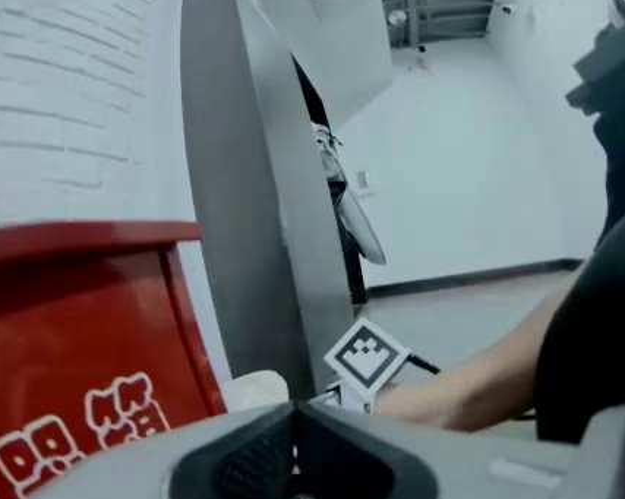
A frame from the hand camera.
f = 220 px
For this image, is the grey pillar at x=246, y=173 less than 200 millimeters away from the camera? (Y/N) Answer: N
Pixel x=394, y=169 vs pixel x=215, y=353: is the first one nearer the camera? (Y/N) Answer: N
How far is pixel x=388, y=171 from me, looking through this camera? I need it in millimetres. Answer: Maybe 2721 millimeters.
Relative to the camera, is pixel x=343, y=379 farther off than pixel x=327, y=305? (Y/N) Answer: N
